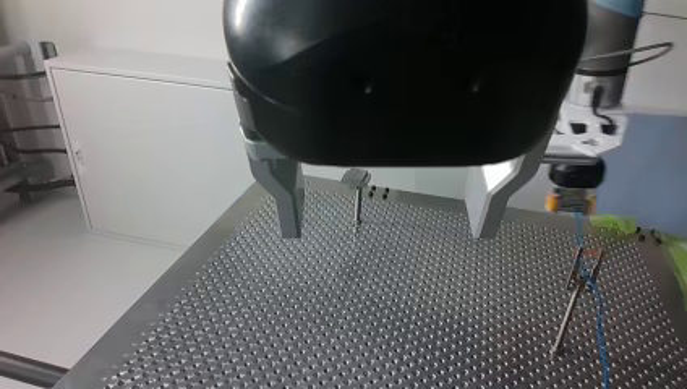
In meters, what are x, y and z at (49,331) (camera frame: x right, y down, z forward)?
(-0.968, 0.393, 1.595)

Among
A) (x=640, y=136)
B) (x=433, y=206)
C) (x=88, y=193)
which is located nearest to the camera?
(x=433, y=206)

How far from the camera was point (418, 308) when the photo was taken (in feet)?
2.409

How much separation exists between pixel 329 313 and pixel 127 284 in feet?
4.376

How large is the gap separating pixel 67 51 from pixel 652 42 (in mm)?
2048

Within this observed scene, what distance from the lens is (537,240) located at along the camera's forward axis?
0.914 meters

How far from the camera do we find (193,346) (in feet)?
2.127

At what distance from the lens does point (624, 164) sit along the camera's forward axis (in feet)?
3.873

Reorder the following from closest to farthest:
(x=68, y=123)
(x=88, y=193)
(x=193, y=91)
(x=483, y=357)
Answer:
1. (x=483, y=357)
2. (x=193, y=91)
3. (x=68, y=123)
4. (x=88, y=193)

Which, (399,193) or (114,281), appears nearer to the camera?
(399,193)

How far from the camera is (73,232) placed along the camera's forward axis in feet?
6.736

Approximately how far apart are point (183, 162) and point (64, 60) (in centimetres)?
53.4

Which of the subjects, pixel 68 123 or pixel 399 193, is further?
pixel 68 123

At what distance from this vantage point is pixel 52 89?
1729mm

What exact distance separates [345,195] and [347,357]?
1.468 ft

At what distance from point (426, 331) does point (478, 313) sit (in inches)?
3.63

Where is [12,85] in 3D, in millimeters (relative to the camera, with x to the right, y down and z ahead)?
(-1382, -512, 2019)

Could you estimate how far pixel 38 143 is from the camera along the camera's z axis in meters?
2.155

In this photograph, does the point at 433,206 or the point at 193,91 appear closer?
the point at 433,206

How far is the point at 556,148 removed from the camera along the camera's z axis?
62.0 centimetres

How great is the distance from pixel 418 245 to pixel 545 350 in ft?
0.932

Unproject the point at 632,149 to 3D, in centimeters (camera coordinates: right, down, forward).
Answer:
(69.8, -14.8, 121.6)

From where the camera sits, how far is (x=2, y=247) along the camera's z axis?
1962 mm
